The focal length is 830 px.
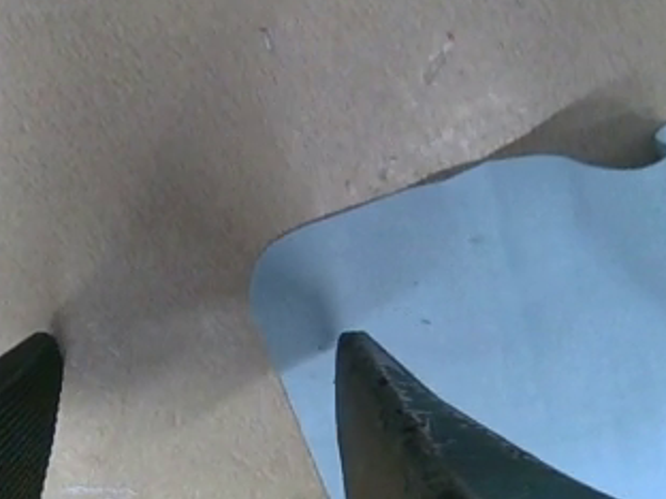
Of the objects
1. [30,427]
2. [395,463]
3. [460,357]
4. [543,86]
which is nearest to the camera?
[395,463]

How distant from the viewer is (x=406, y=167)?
0.481 ft

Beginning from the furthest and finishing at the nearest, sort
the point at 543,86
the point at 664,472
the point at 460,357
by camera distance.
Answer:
1. the point at 664,472
2. the point at 460,357
3. the point at 543,86

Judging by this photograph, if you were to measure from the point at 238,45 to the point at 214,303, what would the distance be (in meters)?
0.047

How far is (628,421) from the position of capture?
18.4 cm

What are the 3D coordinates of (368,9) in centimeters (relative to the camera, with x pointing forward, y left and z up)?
(13.3, -0.5, 3.9)

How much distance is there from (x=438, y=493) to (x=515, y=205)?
0.270 ft

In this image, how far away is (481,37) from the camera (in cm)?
13.9

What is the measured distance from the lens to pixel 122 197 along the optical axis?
0.452 feet

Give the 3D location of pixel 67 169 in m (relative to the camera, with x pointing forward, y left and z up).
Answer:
(0.134, 0.044, 0.013)

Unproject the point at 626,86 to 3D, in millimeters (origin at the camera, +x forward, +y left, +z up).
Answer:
(149, -51, 28)

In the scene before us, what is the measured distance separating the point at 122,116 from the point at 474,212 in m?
0.065

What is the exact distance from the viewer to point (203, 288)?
0.149m

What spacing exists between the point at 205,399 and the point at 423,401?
6.1cm

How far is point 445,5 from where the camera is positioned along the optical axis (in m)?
0.135

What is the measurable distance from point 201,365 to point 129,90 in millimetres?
55

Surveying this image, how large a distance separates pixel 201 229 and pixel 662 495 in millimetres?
124

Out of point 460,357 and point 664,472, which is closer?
point 460,357

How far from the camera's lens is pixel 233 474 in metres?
0.169

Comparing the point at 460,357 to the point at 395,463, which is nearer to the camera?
the point at 395,463

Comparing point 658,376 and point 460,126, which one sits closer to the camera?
point 460,126

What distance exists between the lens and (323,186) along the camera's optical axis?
0.475 feet

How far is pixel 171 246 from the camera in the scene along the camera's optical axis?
0.472 ft
